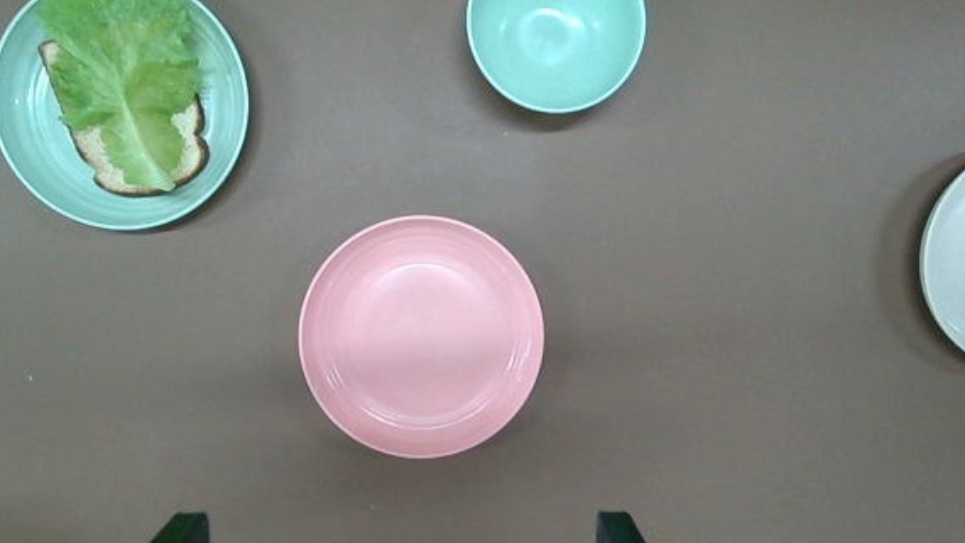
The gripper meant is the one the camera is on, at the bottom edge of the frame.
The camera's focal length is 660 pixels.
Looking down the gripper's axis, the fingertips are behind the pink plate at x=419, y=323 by 38.6 cm.
